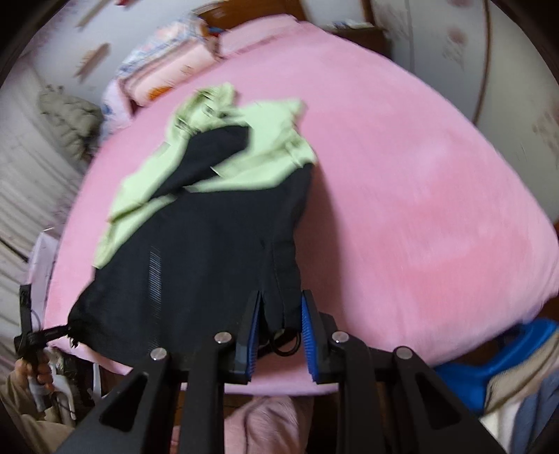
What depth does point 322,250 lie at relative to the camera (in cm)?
24.0

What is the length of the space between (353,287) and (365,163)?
181 millimetres

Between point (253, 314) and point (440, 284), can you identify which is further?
point (440, 284)

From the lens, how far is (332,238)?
0.24 meters

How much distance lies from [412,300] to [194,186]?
39.9 cm

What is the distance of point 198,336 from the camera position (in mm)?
223

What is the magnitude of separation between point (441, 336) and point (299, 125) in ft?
1.33

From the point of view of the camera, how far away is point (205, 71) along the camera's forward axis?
0.93 meters

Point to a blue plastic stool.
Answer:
(506, 353)

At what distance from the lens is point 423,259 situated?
0.20 meters

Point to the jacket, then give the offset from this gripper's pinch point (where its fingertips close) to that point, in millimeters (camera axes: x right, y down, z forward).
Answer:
(210, 227), offset (-104, -52, 165)

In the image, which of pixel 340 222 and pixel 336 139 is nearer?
pixel 340 222

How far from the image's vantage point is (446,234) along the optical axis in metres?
0.20

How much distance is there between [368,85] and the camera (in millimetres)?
390

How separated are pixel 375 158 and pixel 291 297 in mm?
259

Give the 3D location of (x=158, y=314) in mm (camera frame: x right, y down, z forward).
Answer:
(-174, 108, 250)

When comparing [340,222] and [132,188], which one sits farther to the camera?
[132,188]

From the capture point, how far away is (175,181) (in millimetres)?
391

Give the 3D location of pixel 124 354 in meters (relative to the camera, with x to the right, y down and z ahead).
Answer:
(-0.256, 0.189, 0.234)
